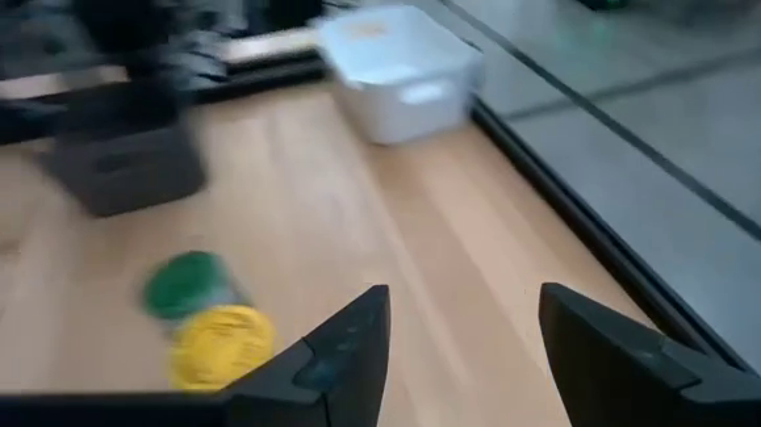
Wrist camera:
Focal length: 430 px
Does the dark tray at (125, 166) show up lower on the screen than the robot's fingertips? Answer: No.
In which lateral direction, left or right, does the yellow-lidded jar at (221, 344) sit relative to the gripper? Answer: My answer: left.
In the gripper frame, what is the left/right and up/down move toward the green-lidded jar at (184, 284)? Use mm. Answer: Move 137 mm to the left and 48 mm down.
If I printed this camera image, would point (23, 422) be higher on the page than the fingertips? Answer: No.
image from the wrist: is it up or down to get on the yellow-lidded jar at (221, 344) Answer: Down, in its own frame.
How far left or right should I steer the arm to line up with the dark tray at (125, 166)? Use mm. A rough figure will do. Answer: 276 mm to the left, approximately.
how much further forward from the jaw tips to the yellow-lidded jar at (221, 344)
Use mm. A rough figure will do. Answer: Still 75 mm.
